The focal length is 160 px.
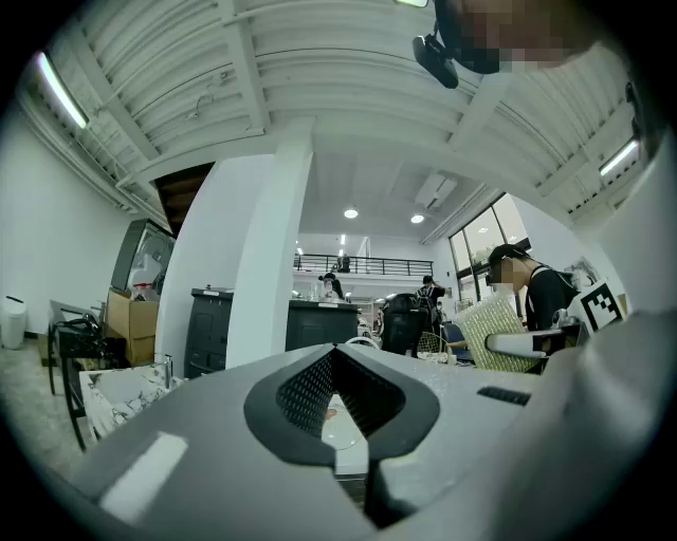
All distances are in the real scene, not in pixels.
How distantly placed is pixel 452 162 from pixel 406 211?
5.098m

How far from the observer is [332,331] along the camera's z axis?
104.4 centimetres

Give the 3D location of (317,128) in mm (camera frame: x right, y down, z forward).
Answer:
(-161, -1246, 1171)

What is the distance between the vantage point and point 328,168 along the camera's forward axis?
14.745ft

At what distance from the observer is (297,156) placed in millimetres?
968

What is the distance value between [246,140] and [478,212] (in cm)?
732.9

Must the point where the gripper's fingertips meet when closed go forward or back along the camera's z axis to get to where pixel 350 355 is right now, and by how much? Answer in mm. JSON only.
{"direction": "back", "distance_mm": 22}

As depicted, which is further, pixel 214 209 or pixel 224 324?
pixel 214 209

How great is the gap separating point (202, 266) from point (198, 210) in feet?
1.789

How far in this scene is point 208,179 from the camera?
1242 millimetres

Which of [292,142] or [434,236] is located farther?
[434,236]

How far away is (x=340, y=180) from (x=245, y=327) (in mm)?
5294

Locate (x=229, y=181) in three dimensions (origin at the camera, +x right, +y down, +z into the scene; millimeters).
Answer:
(-1032, -822, 1267)

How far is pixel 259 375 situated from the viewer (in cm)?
6.3

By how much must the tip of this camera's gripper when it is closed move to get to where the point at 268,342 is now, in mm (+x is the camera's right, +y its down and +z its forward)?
(-296, 276, 501)

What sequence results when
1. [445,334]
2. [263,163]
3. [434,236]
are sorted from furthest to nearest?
1. [434,236]
2. [445,334]
3. [263,163]

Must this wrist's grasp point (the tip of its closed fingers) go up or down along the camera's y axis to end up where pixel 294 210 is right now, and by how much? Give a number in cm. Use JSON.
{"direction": "up", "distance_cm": 38.3}

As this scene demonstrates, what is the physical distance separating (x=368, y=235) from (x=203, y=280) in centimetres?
651.9

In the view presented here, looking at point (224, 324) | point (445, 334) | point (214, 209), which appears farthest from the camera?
point (445, 334)

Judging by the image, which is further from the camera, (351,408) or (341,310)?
(341,310)

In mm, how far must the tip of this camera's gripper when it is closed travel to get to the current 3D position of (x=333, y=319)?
1013

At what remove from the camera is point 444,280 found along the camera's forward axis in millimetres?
6153

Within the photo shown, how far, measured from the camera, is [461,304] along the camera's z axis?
5.337 metres

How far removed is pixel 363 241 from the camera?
6968 millimetres

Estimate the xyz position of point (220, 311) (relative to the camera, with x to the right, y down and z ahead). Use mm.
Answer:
(-795, 314, 941)

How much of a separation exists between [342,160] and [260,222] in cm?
455.4

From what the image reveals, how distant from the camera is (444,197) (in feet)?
16.111
